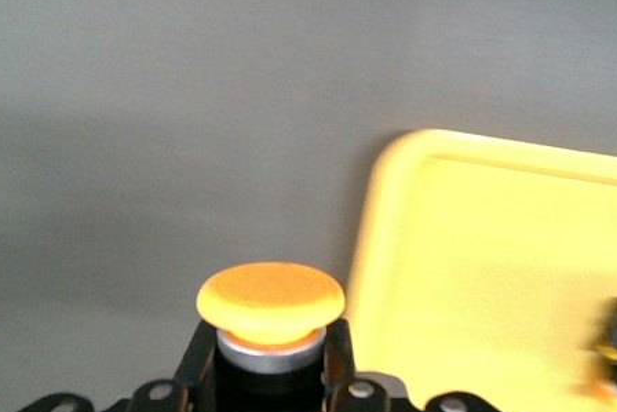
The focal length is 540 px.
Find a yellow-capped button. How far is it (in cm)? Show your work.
Position in the image: (263, 302)
Edges: (197, 303), (343, 303)
Size in the image = 343 - 197 = 146 px
True size ≈ 3.8 cm
Distance = focal length * true size / size in the image = 540 * 3.8 / 146 = 14.1 cm
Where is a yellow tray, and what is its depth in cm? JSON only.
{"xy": [500, 244], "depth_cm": 37.3}
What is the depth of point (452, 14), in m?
0.338
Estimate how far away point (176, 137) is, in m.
0.354
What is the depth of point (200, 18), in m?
0.336
